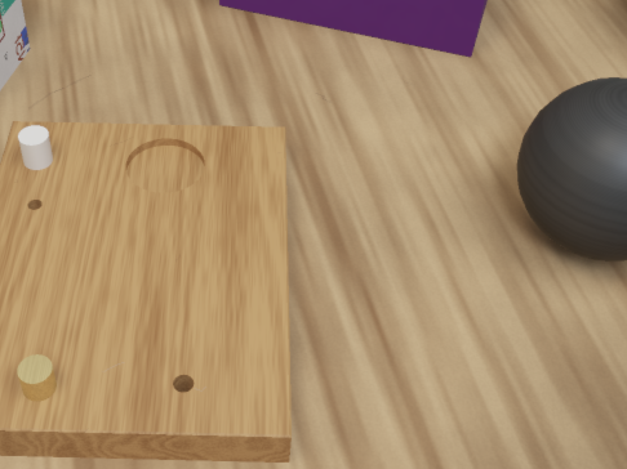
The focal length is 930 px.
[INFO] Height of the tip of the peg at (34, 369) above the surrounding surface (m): 0.008
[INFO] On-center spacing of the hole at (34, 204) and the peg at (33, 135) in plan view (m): 0.021
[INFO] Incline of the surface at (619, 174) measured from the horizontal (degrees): 50
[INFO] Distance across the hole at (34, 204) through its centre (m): 0.005
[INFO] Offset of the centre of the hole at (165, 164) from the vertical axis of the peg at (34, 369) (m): 0.091
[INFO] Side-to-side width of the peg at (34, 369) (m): 0.009
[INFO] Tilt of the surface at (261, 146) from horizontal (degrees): 0
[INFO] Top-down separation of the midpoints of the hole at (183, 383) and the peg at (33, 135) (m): 0.101
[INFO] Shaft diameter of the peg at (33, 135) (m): 0.010
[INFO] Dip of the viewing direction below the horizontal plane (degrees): 48
